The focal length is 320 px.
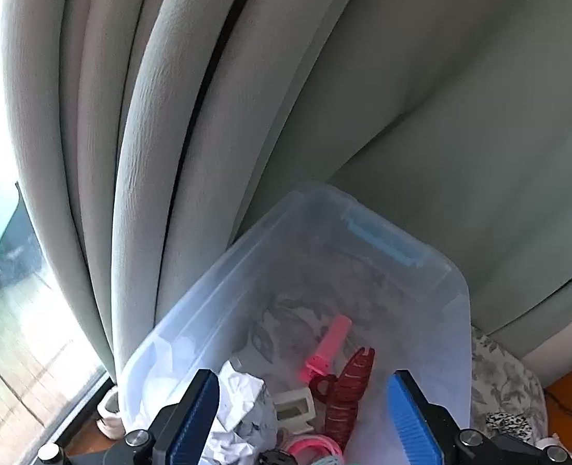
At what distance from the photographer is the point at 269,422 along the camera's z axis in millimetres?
227

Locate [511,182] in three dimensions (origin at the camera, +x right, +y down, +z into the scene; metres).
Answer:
(0.285, -0.079, 0.333)

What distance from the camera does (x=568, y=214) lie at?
12.13 inches

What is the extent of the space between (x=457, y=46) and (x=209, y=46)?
11.80 inches

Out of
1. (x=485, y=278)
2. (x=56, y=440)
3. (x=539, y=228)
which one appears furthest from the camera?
(x=56, y=440)

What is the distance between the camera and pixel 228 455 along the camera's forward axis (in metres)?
0.183

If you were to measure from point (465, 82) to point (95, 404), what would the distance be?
0.912m

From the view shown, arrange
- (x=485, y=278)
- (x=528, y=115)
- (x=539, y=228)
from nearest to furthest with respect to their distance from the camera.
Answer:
(x=528, y=115) < (x=539, y=228) < (x=485, y=278)

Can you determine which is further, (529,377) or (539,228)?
(529,377)

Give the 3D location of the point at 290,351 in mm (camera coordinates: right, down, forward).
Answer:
(5, 138, 354)

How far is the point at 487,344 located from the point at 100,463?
0.614 metres

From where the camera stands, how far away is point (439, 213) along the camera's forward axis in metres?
0.400

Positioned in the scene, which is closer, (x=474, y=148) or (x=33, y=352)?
(x=474, y=148)

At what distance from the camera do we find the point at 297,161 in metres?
0.391

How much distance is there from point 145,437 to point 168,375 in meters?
0.091

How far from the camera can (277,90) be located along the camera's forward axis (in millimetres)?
156

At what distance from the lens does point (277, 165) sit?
15.51 inches

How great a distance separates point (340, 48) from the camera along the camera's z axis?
29.5 centimetres

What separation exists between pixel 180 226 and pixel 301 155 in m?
0.241

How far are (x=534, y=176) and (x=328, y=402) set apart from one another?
1.238 ft

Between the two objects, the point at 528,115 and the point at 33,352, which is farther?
the point at 33,352

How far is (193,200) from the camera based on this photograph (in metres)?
0.170

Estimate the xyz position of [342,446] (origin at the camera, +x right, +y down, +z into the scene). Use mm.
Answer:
(56, 211, 261)
